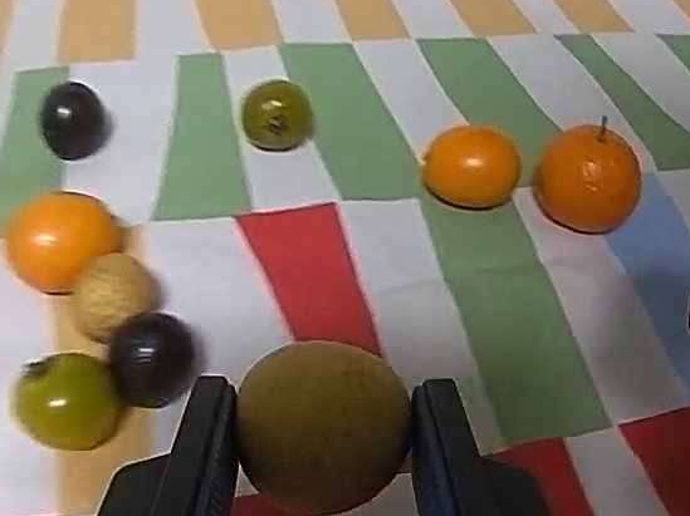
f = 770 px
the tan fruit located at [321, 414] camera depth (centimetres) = 10.8
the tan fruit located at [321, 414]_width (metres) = 0.025
